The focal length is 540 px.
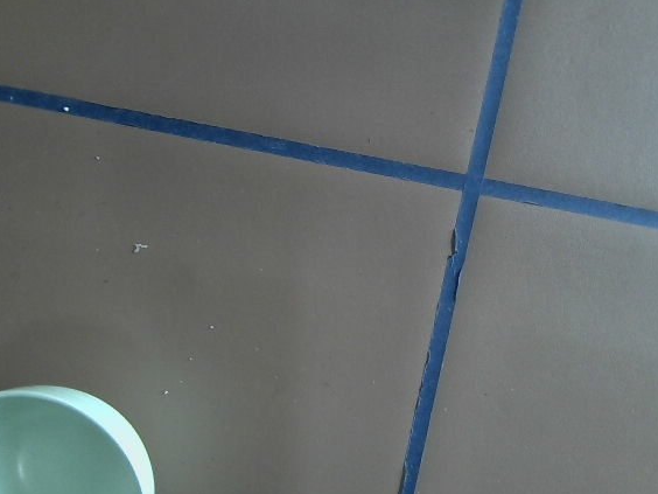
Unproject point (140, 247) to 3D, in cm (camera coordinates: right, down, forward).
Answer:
(-11.7, 0.0, 33.5)

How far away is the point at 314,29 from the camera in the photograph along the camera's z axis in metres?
0.320

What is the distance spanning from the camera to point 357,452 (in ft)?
1.118

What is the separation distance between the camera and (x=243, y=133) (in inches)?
12.87

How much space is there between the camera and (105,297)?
339 millimetres

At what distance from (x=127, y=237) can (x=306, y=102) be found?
13.8 centimetres

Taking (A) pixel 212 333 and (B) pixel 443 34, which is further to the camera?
(A) pixel 212 333

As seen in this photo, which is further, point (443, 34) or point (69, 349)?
point (69, 349)

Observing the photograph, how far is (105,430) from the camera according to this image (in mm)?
288

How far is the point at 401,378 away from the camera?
0.336m

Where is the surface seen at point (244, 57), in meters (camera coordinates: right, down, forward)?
(-0.051, -0.114, 0.323)

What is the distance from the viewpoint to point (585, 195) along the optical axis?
32.3 centimetres

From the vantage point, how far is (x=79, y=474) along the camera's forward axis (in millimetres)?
340

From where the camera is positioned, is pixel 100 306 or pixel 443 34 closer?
pixel 443 34

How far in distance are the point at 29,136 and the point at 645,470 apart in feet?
1.423

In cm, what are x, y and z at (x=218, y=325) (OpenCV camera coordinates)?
(-6.9, 4.9, 33.8)

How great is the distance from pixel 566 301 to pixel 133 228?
0.883ft

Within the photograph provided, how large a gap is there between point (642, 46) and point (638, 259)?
0.126 m

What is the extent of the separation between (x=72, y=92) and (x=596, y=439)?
38.6 centimetres

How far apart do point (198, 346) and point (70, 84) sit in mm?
179

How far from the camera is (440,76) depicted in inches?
12.59
